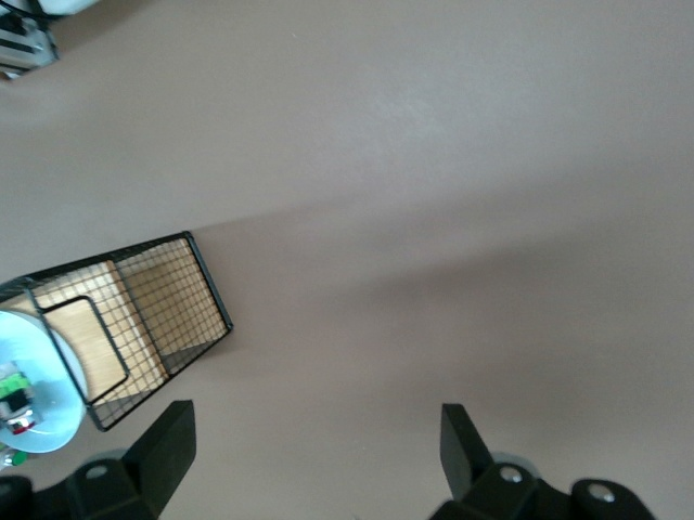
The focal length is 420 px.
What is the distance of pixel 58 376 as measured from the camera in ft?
1.612

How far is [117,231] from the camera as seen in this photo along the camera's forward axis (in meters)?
0.614

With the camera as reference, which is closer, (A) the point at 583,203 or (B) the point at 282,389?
(A) the point at 583,203

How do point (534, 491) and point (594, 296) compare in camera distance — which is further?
point (594, 296)

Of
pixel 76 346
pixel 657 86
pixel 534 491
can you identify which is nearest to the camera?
pixel 534 491

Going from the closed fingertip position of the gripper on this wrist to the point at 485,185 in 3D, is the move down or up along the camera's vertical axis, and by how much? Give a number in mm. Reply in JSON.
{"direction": "up", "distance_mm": 148}

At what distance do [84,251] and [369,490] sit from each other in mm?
564

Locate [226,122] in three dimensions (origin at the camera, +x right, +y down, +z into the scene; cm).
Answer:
(-15.9, -17.8, 53.7)

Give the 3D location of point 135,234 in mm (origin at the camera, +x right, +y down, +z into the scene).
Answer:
(-313, -40, 608)

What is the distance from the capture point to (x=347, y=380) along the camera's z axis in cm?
58.7

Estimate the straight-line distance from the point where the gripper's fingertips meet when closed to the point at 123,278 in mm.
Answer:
380

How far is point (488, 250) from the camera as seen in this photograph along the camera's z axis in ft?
1.643

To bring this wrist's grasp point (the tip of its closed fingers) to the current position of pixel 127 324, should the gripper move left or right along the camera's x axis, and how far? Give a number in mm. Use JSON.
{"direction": "left", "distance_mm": 233}

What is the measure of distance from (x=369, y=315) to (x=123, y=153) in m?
0.409

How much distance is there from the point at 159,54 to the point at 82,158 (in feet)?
0.634

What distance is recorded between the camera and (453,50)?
0.458m

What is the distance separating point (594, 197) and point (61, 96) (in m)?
0.703

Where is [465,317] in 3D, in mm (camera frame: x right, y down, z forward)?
(146, 71, 527)

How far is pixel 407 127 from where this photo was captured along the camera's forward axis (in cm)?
48.8

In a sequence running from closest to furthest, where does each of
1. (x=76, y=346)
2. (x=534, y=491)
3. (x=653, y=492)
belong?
1. (x=534, y=491)
2. (x=76, y=346)
3. (x=653, y=492)

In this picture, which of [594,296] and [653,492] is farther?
[653,492]

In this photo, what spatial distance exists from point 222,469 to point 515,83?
696mm

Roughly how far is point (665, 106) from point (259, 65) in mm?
449

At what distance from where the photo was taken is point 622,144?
443mm

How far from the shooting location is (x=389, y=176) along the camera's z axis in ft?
1.660

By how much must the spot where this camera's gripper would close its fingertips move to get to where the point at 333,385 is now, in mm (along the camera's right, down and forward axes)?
(-12, 115, 430)

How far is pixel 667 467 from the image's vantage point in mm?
517
